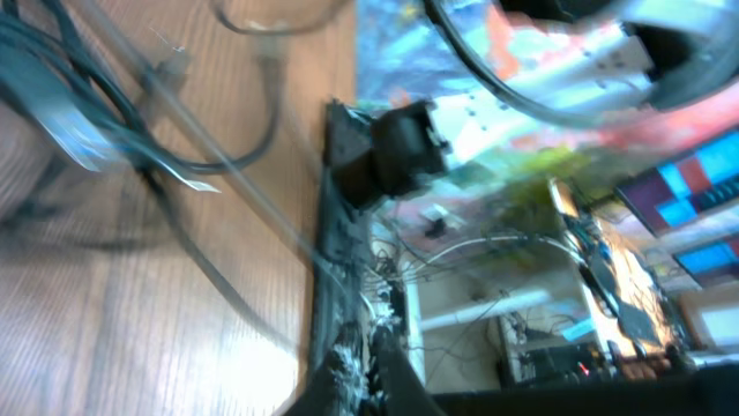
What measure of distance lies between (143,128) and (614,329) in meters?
1.336

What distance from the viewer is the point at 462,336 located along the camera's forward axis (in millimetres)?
2000

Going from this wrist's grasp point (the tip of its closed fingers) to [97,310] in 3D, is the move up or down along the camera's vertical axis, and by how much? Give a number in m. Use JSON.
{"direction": "down", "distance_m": 0.040}

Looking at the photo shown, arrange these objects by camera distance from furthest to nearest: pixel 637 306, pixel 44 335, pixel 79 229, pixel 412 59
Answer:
1. pixel 637 306
2. pixel 412 59
3. pixel 79 229
4. pixel 44 335

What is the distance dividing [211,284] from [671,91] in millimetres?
444

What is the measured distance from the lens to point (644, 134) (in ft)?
3.547

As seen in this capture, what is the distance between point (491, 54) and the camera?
943 mm

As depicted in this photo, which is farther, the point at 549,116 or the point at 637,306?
the point at 637,306

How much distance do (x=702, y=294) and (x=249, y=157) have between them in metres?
1.997

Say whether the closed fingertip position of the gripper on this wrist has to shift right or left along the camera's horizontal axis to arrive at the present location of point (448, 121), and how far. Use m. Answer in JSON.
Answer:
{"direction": "right", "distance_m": 0.077}

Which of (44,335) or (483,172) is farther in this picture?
(483,172)

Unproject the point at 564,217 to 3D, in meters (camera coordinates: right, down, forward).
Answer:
(0.628, 0.030, 1.213)

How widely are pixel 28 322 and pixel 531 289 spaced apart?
154.4 cm

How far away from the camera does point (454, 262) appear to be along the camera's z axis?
1.699 metres

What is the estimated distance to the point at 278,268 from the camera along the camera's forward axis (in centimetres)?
39.1

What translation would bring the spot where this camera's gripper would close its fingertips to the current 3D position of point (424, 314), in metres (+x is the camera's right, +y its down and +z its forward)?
(0.258, 0.476, 1.706)

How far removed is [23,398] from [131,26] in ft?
1.084

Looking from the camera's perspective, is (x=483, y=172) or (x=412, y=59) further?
(x=483, y=172)

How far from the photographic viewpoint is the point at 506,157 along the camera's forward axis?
1.204 metres

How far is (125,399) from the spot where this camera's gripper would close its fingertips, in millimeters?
260

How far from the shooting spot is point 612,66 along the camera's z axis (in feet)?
1.126

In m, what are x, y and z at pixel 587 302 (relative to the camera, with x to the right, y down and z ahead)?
(0.662, 0.286, 1.139)

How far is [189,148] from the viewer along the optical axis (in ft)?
1.207

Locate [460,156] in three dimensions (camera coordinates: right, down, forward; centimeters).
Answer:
(8.7, -5.1, 36.5)

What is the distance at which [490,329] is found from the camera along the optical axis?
2.231 metres

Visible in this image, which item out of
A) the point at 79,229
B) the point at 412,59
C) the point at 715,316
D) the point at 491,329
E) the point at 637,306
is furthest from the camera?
the point at 491,329

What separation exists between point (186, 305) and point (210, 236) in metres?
0.067
